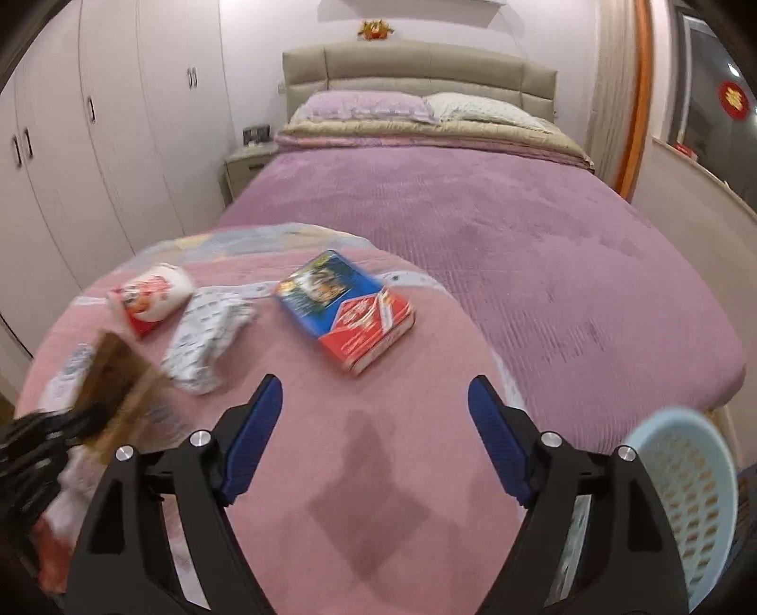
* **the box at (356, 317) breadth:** 59 millimeters
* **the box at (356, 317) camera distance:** 189 millimeters
